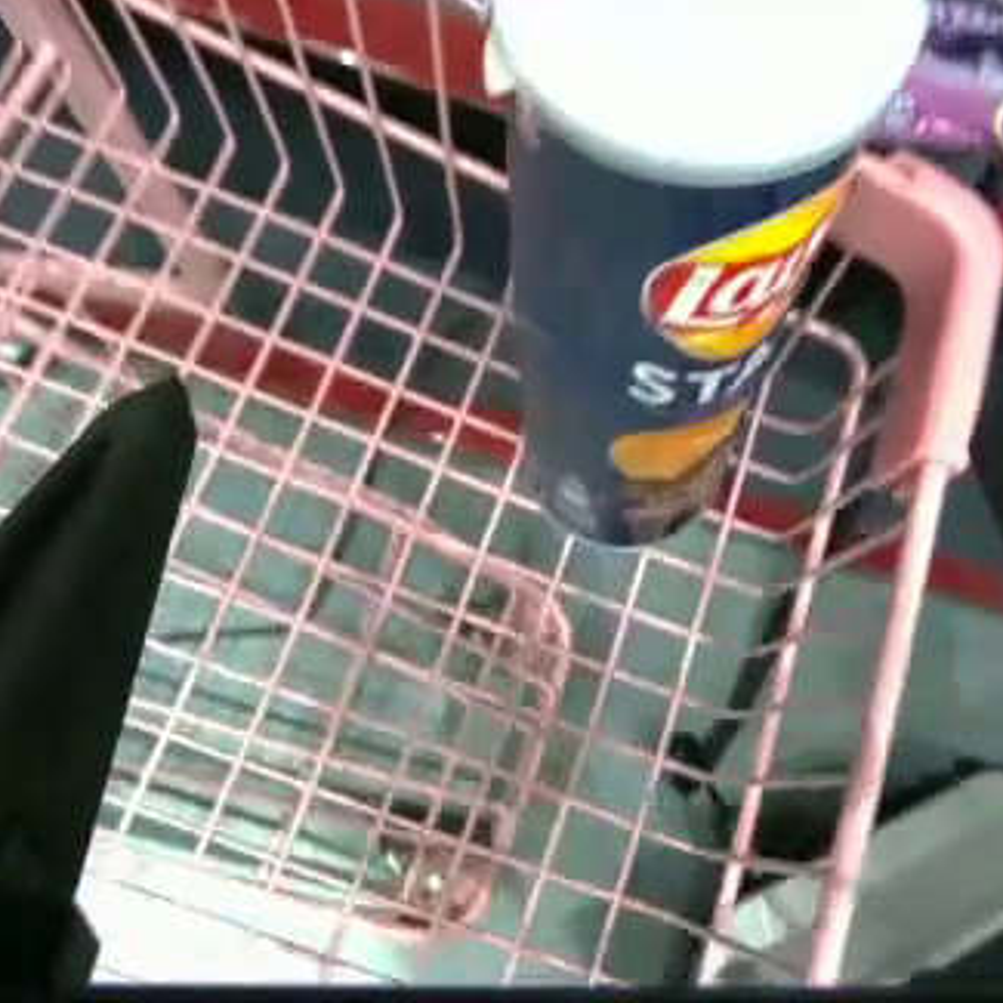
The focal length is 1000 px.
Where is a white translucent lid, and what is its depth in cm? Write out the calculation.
Position in the image: (711, 13)
Edges: (495, 38), (921, 38)
Apparent size = 921 − 495 = 426 px
Real size ≈ 6.8 cm
Distance from the camera = focal length × real size / apparent size = 1000 × 6.8 / 426 = 16.0 cm
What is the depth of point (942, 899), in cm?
69.1
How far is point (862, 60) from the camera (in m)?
0.158
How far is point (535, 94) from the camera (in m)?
0.157
